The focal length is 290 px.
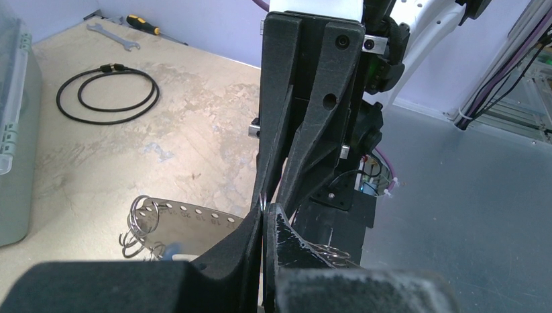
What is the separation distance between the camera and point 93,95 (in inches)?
23.23

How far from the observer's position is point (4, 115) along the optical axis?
14.74 inches

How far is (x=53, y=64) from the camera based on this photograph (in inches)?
25.12

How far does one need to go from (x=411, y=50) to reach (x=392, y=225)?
26.9 cm

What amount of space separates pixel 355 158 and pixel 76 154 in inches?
18.05

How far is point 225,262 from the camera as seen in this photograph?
7.5cm

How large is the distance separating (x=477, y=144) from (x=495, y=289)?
34.6 cm

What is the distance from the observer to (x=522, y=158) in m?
0.625

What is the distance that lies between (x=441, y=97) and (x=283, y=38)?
0.649 m

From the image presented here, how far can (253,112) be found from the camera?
24.29 inches

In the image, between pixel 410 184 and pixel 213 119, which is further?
pixel 213 119

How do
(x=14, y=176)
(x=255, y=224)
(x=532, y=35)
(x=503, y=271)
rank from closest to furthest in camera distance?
1. (x=255, y=224)
2. (x=14, y=176)
3. (x=503, y=271)
4. (x=532, y=35)

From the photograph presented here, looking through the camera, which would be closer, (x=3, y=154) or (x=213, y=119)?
(x=3, y=154)

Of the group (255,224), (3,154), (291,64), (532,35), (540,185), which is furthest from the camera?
(540,185)

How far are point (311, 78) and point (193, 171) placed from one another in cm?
36.6

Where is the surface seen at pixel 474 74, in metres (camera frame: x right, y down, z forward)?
(0.437, -0.179, 0.619)

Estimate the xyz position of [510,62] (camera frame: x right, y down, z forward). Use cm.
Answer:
(47.0, -18.9, 56.2)

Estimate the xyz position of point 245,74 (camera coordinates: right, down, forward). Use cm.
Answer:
(-7.5, -20.1, 71.1)

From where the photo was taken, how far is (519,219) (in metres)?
0.505

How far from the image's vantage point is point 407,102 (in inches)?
27.53

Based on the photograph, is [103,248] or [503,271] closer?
[103,248]

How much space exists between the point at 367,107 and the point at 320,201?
0.547 feet

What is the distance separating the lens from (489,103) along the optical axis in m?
0.631
